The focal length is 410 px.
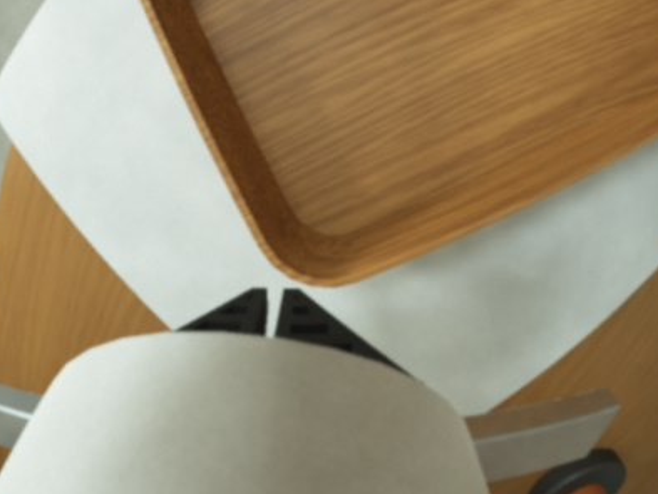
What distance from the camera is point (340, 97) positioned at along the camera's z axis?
182 millimetres

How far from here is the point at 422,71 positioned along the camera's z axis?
175 millimetres

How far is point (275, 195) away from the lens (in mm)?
186

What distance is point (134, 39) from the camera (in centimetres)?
18.0

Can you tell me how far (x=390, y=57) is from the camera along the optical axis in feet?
0.570

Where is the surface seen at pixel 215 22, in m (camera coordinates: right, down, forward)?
(-0.057, -0.110, 0.173)

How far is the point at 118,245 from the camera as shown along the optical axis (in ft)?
0.726

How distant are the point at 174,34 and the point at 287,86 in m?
0.062

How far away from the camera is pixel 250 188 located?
0.157 m

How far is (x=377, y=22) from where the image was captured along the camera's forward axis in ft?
0.553

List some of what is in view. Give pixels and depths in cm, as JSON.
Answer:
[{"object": "bin", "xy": [437, 4], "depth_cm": 16.3}]

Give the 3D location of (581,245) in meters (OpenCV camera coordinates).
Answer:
(0.144, 0.003, 0.201)

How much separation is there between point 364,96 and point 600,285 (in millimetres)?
179
